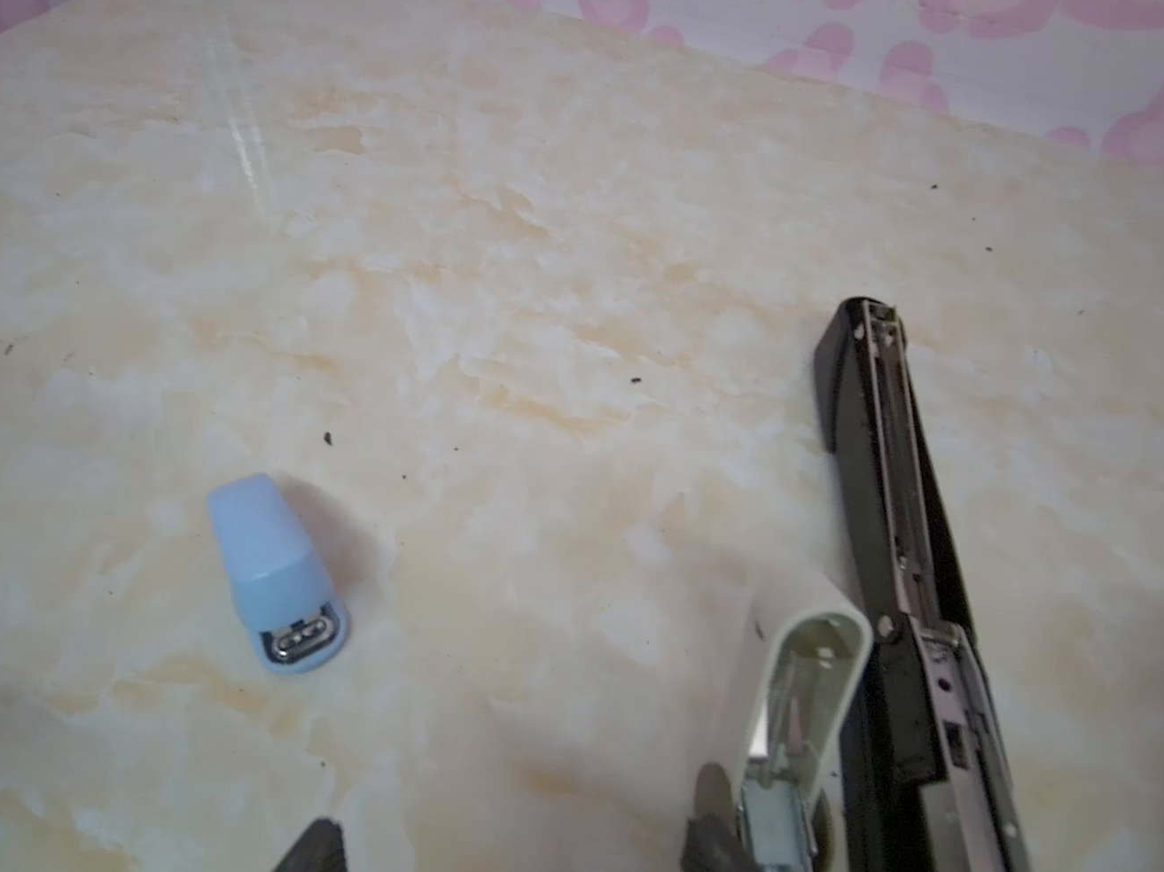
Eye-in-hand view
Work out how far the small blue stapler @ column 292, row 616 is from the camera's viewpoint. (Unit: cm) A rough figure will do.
Roughly 16 centimetres from the viewpoint.
